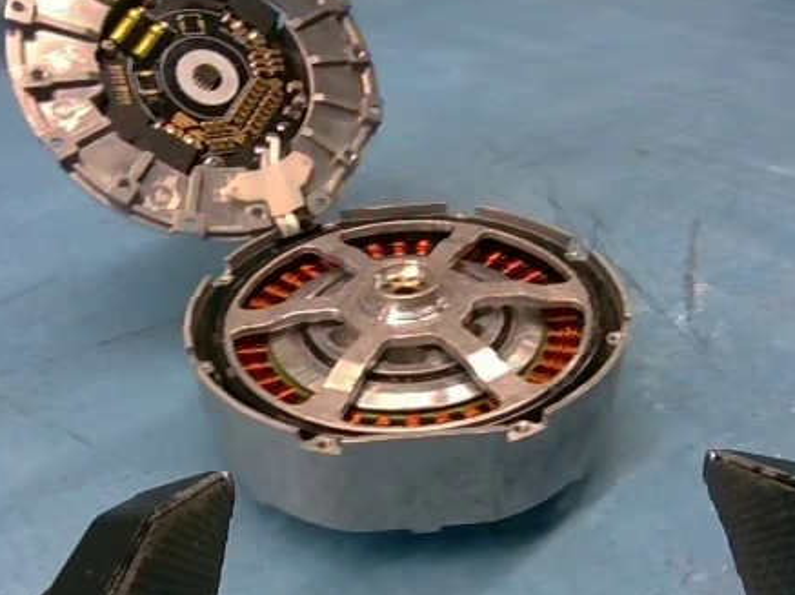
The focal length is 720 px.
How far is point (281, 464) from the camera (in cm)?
12.9
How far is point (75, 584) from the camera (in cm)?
7.2
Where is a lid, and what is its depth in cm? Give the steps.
Position in the image: (193, 82)
Edge pixels: (15, 92), (377, 92)
Size in pixels = 377 − 15 = 362 px
Actual size ≈ 9.1 cm
Depth = focal length × actual size ÷ size in pixels = 720 × 9.1 ÷ 362 = 18.1 cm
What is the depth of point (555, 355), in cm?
14.7
